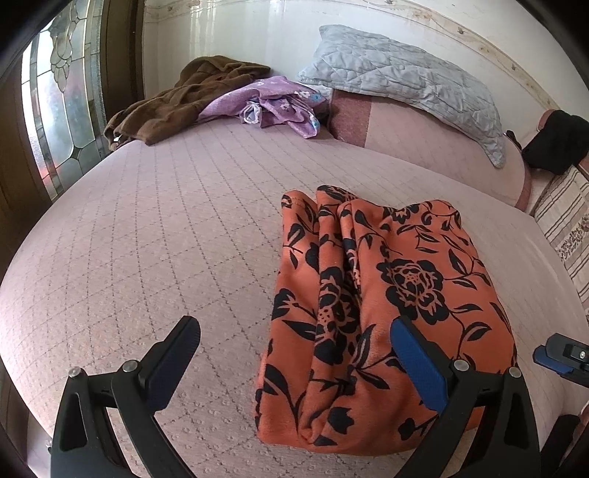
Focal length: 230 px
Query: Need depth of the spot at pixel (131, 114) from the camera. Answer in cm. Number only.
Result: 38.4
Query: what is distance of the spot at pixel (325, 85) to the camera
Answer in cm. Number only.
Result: 42.3
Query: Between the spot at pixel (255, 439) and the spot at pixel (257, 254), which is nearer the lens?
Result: spot at pixel (255, 439)
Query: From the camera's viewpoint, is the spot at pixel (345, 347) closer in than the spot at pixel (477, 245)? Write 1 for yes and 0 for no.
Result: 1
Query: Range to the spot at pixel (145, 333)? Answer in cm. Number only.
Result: 14.5
